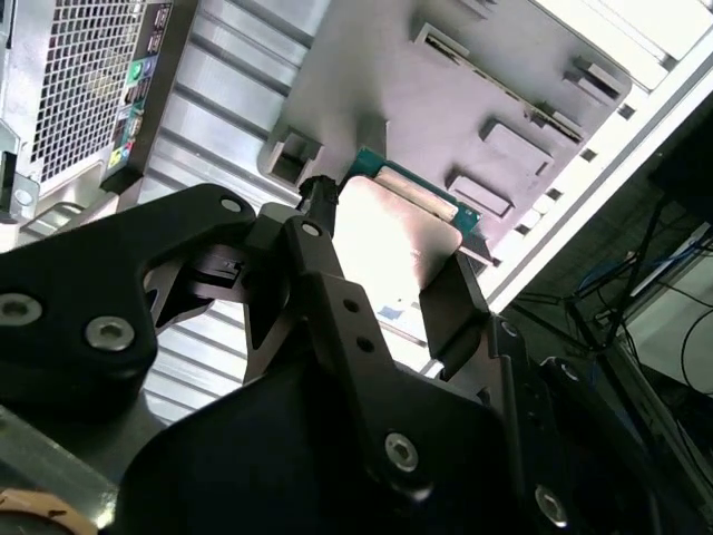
The cpu at column 390, row 239 has a depth from the camera of 147 millimeters.
Pixel column 39, row 93 has a depth from the camera of 204 millimeters.
Pixel column 447, row 475 has a depth from the camera of 71 millimeters.
Pixel column 480, row 321 has a depth from the camera of 129 millimeters.
Pixel column 567, row 85 has a depth from the camera of 321 millimeters.
Pixel column 238, row 184 has a depth from the camera of 384 millimeters.
